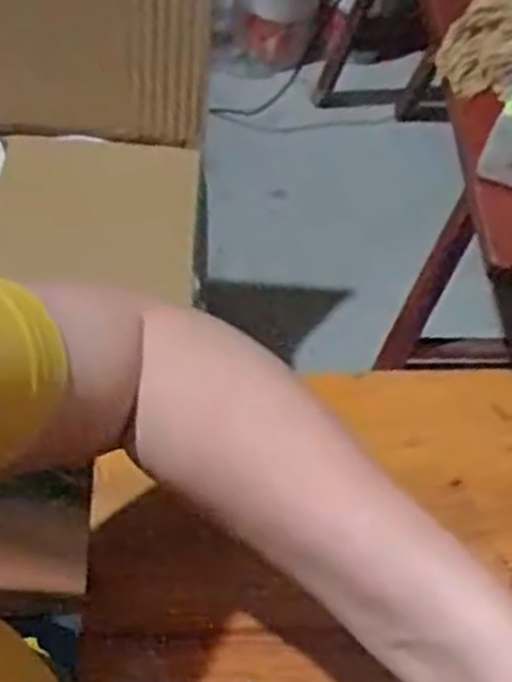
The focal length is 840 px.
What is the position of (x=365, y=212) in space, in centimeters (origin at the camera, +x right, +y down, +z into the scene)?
(23.9, -27.6, 185.7)

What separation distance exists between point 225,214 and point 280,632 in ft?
4.659

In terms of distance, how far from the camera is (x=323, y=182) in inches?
74.15

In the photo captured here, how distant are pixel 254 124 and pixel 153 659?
1.590m

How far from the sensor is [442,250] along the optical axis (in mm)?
1093

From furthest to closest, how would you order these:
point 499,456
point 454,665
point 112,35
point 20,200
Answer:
1. point 20,200
2. point 112,35
3. point 499,456
4. point 454,665

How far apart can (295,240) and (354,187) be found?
0.588 feet

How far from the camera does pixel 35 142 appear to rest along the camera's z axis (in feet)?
3.475

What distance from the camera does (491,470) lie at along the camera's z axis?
0.538 meters

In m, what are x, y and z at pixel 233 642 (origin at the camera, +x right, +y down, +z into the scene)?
(-0.012, 0.161, 0.435)

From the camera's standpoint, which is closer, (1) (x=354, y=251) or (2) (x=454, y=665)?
(2) (x=454, y=665)

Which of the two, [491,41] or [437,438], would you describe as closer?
[437,438]

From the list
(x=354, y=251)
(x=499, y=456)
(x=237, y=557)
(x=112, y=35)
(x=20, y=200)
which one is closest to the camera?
(x=237, y=557)

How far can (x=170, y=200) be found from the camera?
3.644 feet

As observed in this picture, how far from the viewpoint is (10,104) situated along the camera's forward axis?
107.0cm

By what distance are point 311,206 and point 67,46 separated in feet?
3.048

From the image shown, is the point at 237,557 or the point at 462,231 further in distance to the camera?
the point at 462,231

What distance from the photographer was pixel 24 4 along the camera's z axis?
3.093 feet

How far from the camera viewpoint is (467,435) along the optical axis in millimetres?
545

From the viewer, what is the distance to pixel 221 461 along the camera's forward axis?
0.335 meters

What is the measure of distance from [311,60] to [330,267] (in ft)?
1.411

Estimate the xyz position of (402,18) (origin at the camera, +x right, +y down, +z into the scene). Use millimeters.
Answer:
(304, -666, 1809)

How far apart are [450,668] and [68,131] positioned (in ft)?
3.178
